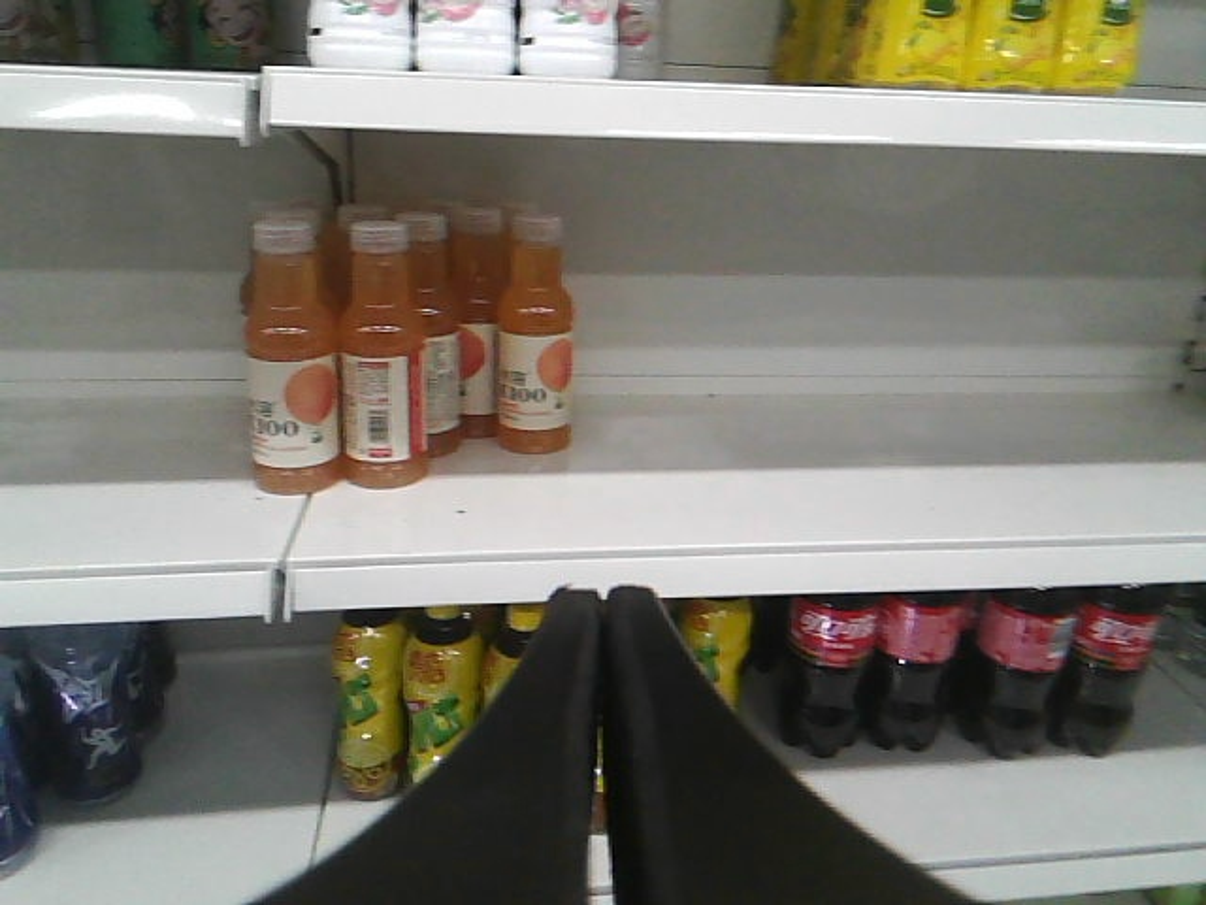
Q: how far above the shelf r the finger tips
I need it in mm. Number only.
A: 242
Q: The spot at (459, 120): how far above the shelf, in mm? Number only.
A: 279
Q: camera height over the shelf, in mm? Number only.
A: 314
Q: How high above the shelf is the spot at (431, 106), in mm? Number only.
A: 286
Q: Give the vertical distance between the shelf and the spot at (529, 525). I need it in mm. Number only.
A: 0
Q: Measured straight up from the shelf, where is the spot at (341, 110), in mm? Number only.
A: 282
